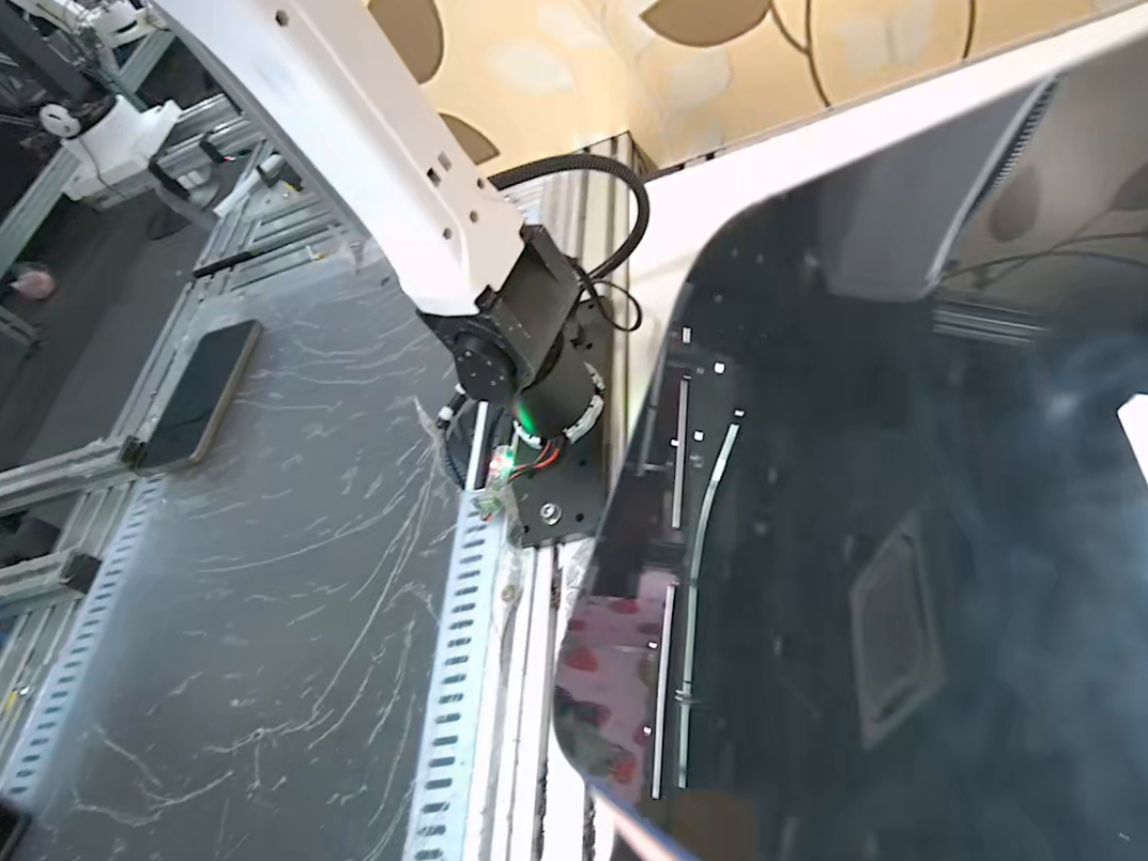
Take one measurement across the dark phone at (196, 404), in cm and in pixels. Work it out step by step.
Actual size ≈ 16.0 cm
Edge pixels: (167, 466), (237, 323)
Size in the image = sqrt((237 - 167)^2 + (466 - 323)^2) = 159 px
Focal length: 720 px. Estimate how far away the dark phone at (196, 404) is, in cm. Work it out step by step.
Distance = focal length * actual size / size in the image = 720 * 16.0 / 159 = 72.5 cm
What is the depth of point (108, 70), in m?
1.087
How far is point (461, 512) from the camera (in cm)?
52.4
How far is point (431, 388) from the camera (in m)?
0.610
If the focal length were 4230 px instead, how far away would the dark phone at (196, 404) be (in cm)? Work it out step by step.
Distance = focal length * actual size / size in the image = 4230 * 16.0 / 159 = 425.7 cm
